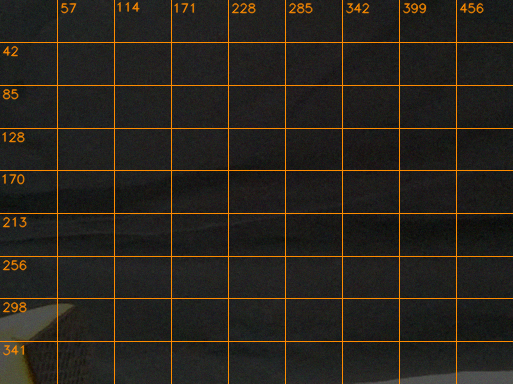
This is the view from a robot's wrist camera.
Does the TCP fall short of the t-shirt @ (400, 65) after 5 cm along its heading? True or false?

True.

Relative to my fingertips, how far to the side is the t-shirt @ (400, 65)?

Right: 3.0 cm.

